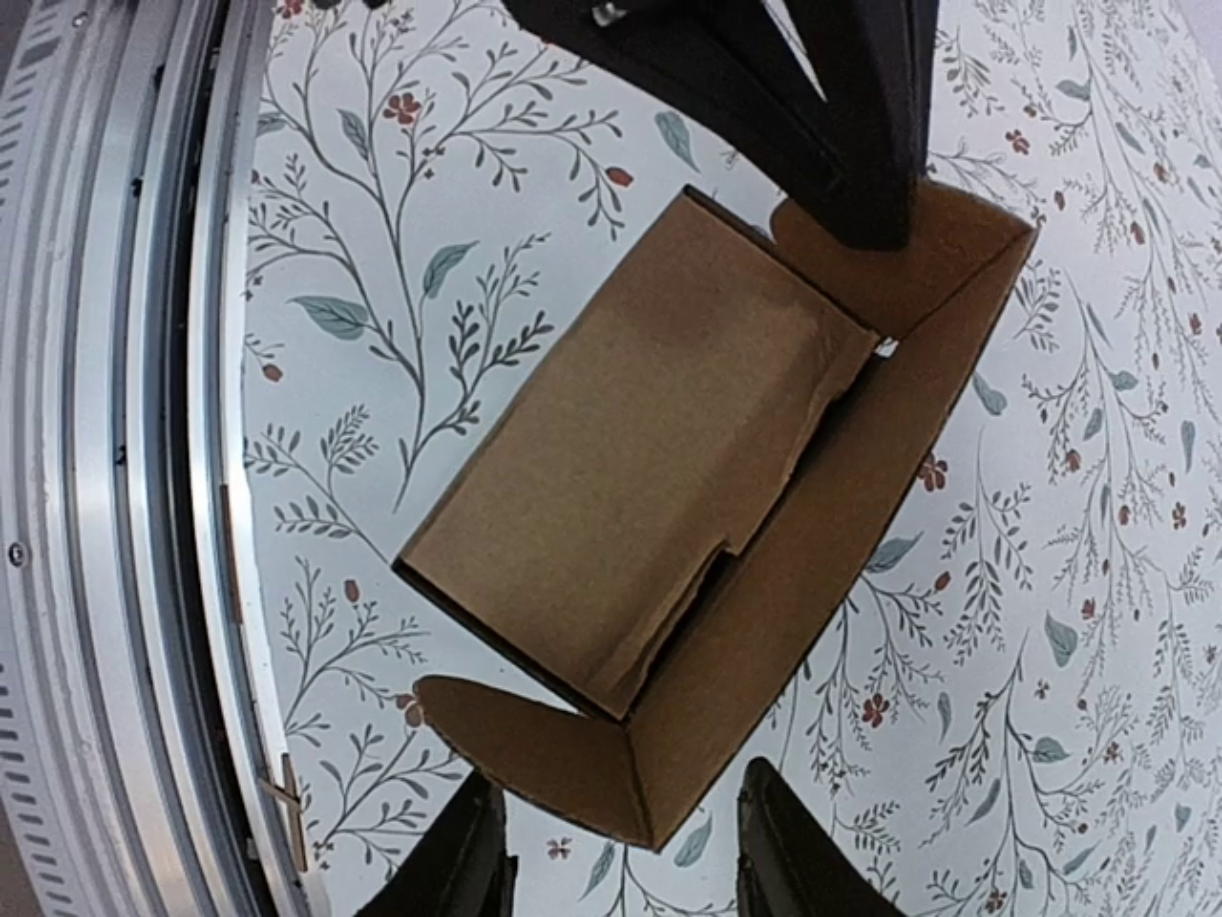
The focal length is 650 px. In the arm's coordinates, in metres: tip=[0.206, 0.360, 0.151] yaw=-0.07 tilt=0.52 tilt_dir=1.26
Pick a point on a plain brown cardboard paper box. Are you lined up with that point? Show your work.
Plain brown cardboard paper box: at (621, 755)
Spot straight below the gripper: (621, 791)
Offset right in the picture ≈ 0.002 m
Offset up in the picture ≈ 0.000 m
Picture right, in the arm's axes = (cos(yaw), sin(yaw)) = (cos(-0.07), sin(-0.07)) = (0.998, -0.070)
Picture up, in the arm's axes = (-sin(yaw), cos(yaw)) = (0.070, 0.998)
Move = offset right · picture right + offset up · picture up = 0.002 · (0.998, -0.070) + 0.000 · (0.070, 0.998) = (0.002, 0.000) m
Target = tip + move = (0.206, 0.360) + (0.002, 0.000) = (0.208, 0.360) m
Distance to move = √(0.002² + 0.000²) = 0.002 m
Lined up (within 0.02 m)? 0.002 < 0.02, so yes
